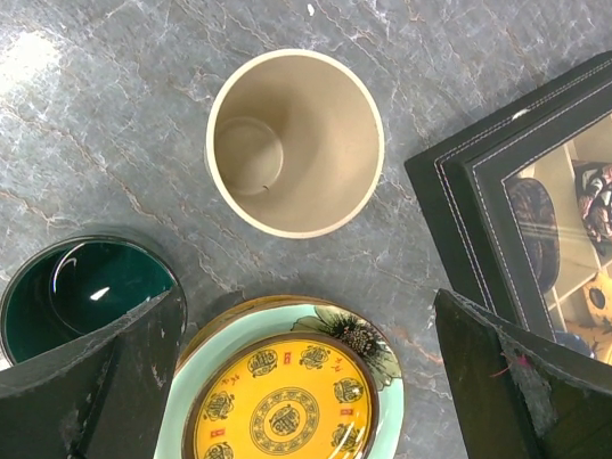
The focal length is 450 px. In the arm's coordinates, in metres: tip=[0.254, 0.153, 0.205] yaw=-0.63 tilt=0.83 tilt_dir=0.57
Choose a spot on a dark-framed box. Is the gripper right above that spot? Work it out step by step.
Dark-framed box: at (488, 169)
Spot straight below the gripper: (216, 240)
Gap right in the image ≈ 0.175 m
Gap up in the image ≈ 0.050 m
Image right, in the arm's axes = (cos(yaw), sin(yaw)) = (cos(-0.63), sin(-0.63)) = (0.808, -0.589)
Image up, in the arm's axes = (-sin(yaw), cos(yaw)) = (0.589, 0.808)
Move = gap right * image right + gap up * image up = 0.175 * (0.808, -0.589) + 0.050 * (0.589, 0.808) = (0.171, -0.063) m
Target = tip + move = (0.254, 0.153) + (0.171, -0.063) = (0.425, 0.090) m
Length of the move = sqrt(0.171^2 + (-0.063)^2) = 0.182 m
Lined up (within 0.02 m)? 0.182 >= 0.02, so no
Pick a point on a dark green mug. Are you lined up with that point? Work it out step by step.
Dark green mug: at (83, 298)
Spot straight below the gripper: (216, 240)
Gap right in the image ≈ -0.090 m
Gap up in the image ≈ -0.034 m
Image right, in the arm's axes = (cos(yaw), sin(yaw)) = (cos(-0.63), sin(-0.63)) = (0.808, -0.589)
Image up, in the arm's axes = (-sin(yaw), cos(yaw)) = (0.589, 0.808)
Move = gap right * image right + gap up * image up = -0.090 * (0.808, -0.589) + (-0.034) * (0.589, 0.808) = (-0.093, 0.026) m
Target = tip + move = (0.254, 0.153) + (-0.093, 0.026) = (0.161, 0.179) m
Length of the move = sqrt((-0.093)^2 + 0.026^2) = 0.097 m
Lined up (within 0.02 m)? 0.097 >= 0.02, so no
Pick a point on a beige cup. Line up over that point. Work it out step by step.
Beige cup: at (295, 139)
Spot straight below the gripper: (216, 240)
Gap right in the image ≈ 0.052 m
Gap up in the image ≈ 0.071 m
Image right, in the arm's axes = (cos(yaw), sin(yaw)) = (cos(-0.63), sin(-0.63)) = (0.808, -0.589)
Image up, in the arm's axes = (-sin(yaw), cos(yaw)) = (0.589, 0.808)
Move = gap right * image right + gap up * image up = 0.052 * (0.808, -0.589) + 0.071 * (0.589, 0.808) = (0.084, 0.027) m
Target = tip + move = (0.254, 0.153) + (0.084, 0.027) = (0.338, 0.180) m
Length of the move = sqrt(0.084^2 + 0.027^2) = 0.088 m
Lined up before the move (within 0.02 m)? 0.088 >= 0.02, so no
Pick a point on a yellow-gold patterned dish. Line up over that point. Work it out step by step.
Yellow-gold patterned dish: at (284, 420)
Spot straight below the gripper: (216, 240)
Gap right in the image ≈ 0.042 m
Gap up in the image ≈ -0.138 m
Image right, in the arm's axes = (cos(yaw), sin(yaw)) = (cos(-0.63), sin(-0.63)) = (0.808, -0.589)
Image up, in the arm's axes = (-sin(yaw), cos(yaw)) = (0.589, 0.808)
Move = gap right * image right + gap up * image up = 0.042 * (0.808, -0.589) + (-0.138) * (0.589, 0.808) = (-0.047, -0.136) m
Target = tip + move = (0.254, 0.153) + (-0.047, -0.136) = (0.207, 0.017) m
Length of the move = sqrt((-0.047)^2 + (-0.136)^2) = 0.144 m
Lined up before the move (within 0.02 m)? 0.144 >= 0.02, so no
